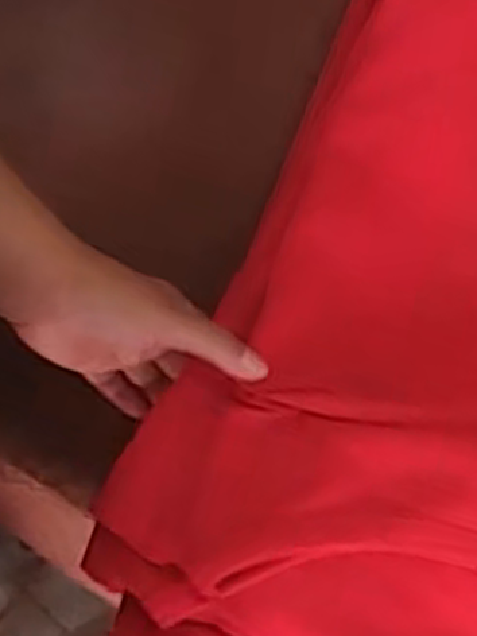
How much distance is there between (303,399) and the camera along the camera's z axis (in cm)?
52.2

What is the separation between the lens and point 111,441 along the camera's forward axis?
0.582m

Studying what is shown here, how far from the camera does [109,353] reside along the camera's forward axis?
55.8 centimetres

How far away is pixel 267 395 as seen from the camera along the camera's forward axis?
1.726 feet

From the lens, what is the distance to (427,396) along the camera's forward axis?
0.514 m

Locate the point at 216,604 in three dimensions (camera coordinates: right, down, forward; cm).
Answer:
(-0.9, 12.3, 48.0)

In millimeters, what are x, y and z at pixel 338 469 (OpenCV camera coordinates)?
(47, 69, 500)

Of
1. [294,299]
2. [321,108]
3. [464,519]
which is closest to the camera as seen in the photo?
[464,519]

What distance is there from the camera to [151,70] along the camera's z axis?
2.303ft

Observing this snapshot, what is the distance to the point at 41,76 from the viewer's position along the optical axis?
2.265ft

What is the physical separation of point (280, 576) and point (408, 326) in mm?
141

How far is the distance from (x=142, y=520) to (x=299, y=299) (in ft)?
0.453

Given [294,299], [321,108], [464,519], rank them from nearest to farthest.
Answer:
[464,519] < [294,299] < [321,108]

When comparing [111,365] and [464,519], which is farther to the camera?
[111,365]

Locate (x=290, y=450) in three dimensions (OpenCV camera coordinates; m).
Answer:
(0.025, 0.062, 0.511)

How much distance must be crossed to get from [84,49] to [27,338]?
0.264 metres

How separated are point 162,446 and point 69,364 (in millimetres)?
70

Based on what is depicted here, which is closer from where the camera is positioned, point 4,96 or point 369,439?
point 369,439

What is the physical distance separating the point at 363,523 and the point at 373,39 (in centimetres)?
28.2

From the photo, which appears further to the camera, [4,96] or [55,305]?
[4,96]

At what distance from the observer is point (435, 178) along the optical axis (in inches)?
23.10

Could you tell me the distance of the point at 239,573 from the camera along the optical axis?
48.1 cm

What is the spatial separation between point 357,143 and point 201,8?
7.87 inches
